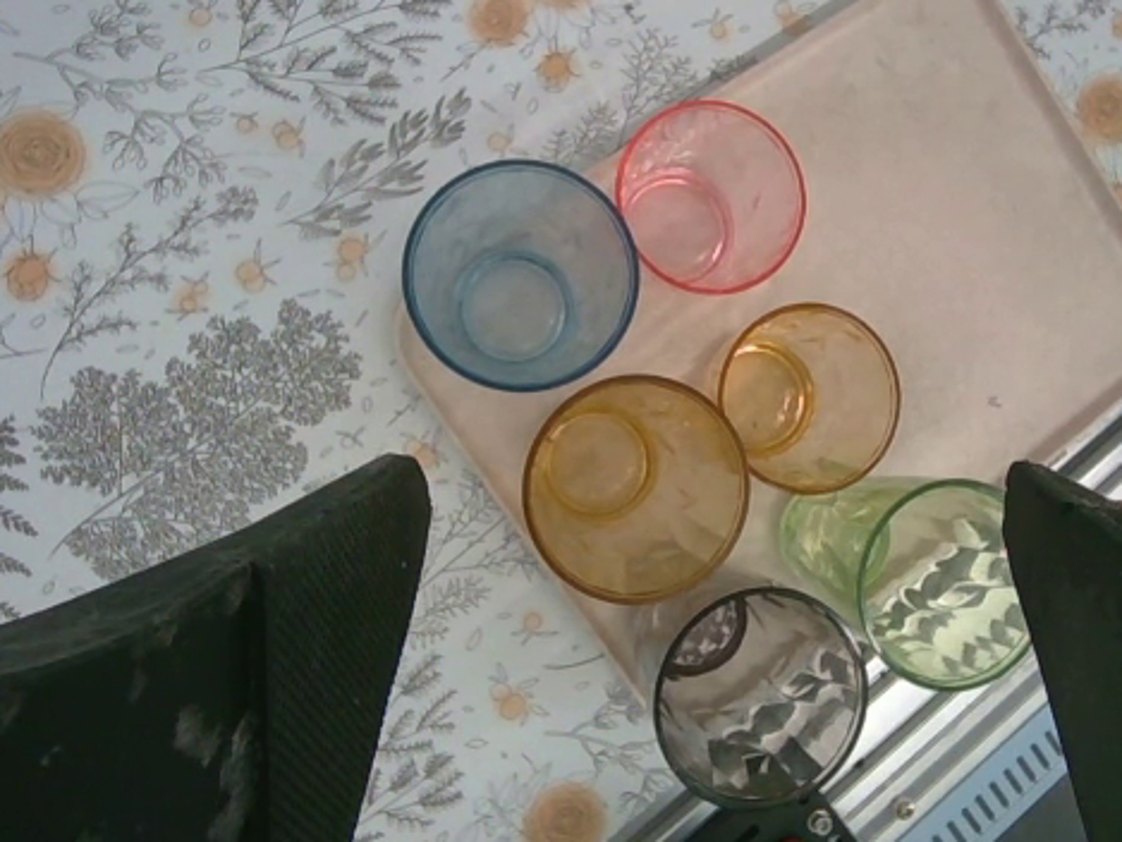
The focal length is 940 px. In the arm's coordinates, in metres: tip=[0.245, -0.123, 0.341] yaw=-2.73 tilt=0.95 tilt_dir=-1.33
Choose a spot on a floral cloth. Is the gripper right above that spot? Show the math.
Floral cloth: at (252, 10)
Where the gripper would land: (596, 443)
Gap right in the image ~ -0.156 m
Gap up in the image ~ 0.205 m
Image right, in the arm's axes = (cos(yaw), sin(yaw)) = (cos(-2.73), sin(-2.73)) = (-0.916, -0.400)
Image up, in the arm's axes = (-sin(yaw), cos(yaw)) = (0.400, -0.916)
Move = gap right * image right + gap up * image up = -0.156 * (-0.916, -0.400) + 0.205 * (0.400, -0.916) = (0.225, -0.125) m
Target = tip + move = (0.245, -0.123) + (0.225, -0.125) = (0.470, -0.248) m
Distance to move = sqrt(0.225**2 + (-0.125)**2) = 0.257 m
Lined up (within 0.02 m)? 0.257 >= 0.02, so no
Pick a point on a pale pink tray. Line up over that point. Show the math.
Pale pink tray: at (970, 228)
Where the gripper would land: (596, 443)
Gap right in the image ~ 0.222 m
Gap up in the image ~ 0.115 m
Image right, in the arm's axes = (cos(yaw), sin(yaw)) = (cos(-2.73), sin(-2.73)) = (-0.916, -0.400)
Image up, in the arm's axes = (-sin(yaw), cos(yaw)) = (0.400, -0.916)
Move = gap right * image right + gap up * image up = 0.222 * (-0.916, -0.400) + 0.115 * (0.400, -0.916) = (-0.157, -0.194) m
Target = tip + move = (0.245, -0.123) + (-0.157, -0.194) = (0.088, -0.317) m
Distance to move = sqrt((-0.157)**2 + (-0.194)**2) = 0.250 m
Already lined up (within 0.02 m)? 0.250 >= 0.02, so no
